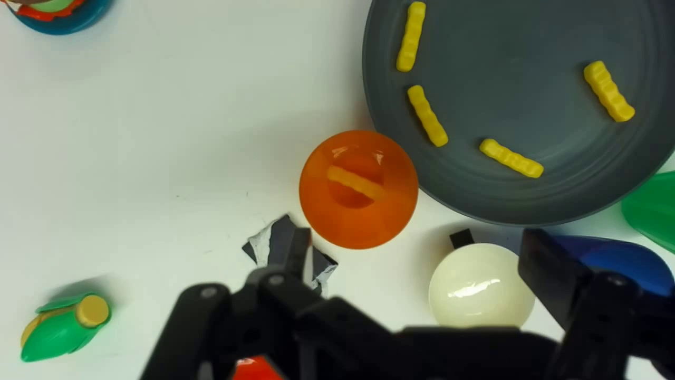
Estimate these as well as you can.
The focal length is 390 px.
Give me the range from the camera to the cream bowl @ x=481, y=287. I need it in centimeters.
Close to 32.3 centimeters.

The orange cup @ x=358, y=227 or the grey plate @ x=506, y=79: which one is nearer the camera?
That would be the orange cup.

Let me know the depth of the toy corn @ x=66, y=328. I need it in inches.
It's roughly 12.1 inches from the lens.

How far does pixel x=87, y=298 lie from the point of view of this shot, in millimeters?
320 millimeters.

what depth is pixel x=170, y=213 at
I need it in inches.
Around 13.3 inches.

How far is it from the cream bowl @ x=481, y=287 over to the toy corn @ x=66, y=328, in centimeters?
It comes to 33.7 centimeters.

